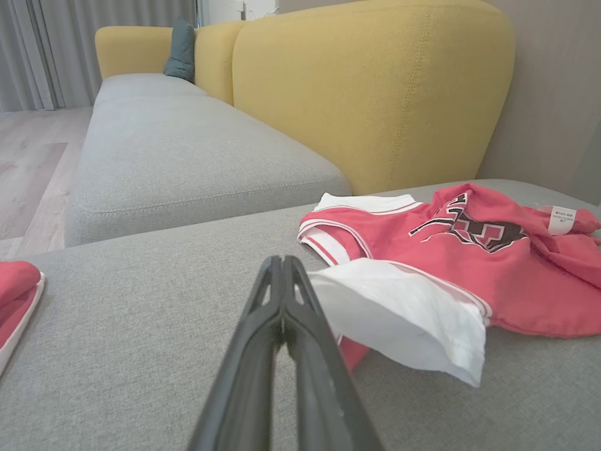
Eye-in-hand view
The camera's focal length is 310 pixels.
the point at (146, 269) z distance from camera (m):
0.281
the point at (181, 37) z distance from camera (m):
1.997
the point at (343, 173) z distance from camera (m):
0.758
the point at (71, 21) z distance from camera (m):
2.594
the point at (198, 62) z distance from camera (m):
1.919
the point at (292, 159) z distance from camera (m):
0.670
